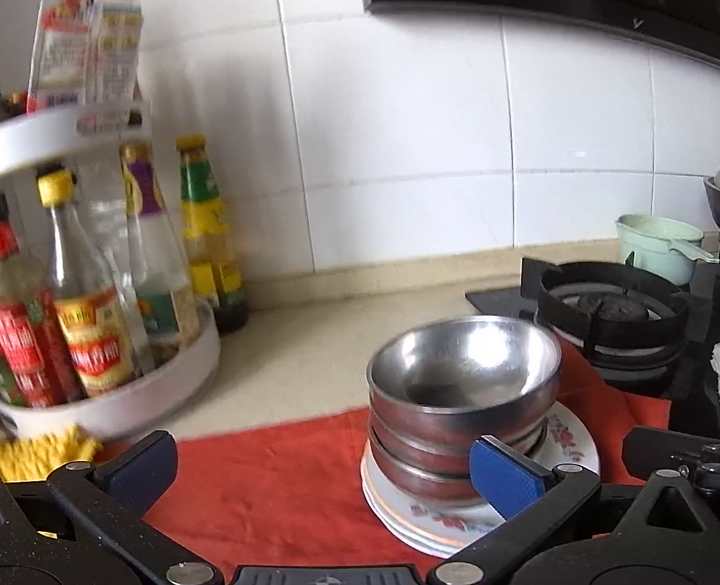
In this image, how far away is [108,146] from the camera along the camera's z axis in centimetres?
36.1

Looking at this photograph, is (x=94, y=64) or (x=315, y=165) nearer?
(x=94, y=64)

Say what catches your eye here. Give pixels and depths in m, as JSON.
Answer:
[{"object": "yellow mop cloth", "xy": [36, 456], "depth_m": 0.325}, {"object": "red cloth", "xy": [268, 483], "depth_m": 0.335}]

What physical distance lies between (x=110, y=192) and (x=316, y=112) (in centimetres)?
30.4

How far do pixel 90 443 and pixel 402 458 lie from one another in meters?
0.290

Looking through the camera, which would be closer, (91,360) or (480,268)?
(91,360)

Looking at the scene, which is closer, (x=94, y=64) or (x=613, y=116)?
(x=94, y=64)

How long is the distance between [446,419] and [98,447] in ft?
1.063

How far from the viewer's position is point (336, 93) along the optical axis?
0.602 metres

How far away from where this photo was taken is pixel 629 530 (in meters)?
0.063

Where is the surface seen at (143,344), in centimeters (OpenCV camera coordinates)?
(-23.5, 5.3, 45.6)

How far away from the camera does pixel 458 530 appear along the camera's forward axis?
247mm

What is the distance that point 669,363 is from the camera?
1.421 ft

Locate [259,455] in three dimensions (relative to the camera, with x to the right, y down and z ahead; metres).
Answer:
(-0.087, 0.140, 0.371)

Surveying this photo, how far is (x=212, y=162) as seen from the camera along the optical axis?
0.605 meters

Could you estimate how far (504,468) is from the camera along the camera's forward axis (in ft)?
0.377

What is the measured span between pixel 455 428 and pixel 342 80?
1.744 ft

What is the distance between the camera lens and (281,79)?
0.582m
